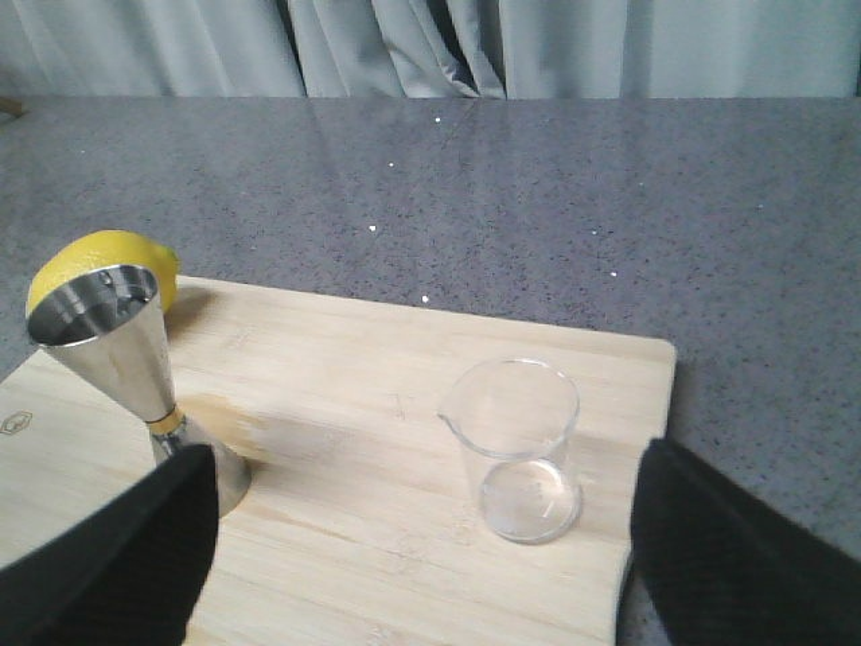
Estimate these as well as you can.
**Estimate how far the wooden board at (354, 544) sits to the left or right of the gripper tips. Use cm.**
Left 3.4cm

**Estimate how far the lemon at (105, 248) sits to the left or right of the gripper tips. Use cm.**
Left 18.9cm

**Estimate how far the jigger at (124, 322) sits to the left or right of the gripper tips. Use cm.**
Left 11.3cm

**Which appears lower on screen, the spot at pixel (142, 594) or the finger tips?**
The spot at pixel (142, 594)

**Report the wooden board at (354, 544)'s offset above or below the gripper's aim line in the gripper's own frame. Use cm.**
Down 12.4cm

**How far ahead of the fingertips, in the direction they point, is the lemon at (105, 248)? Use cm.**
~27.9cm

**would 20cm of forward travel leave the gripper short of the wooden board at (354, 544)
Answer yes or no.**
No

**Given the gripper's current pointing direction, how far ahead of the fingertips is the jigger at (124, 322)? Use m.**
~0.129m

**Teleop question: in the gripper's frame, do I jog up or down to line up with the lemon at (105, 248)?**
Down

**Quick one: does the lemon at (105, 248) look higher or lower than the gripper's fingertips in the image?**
Higher

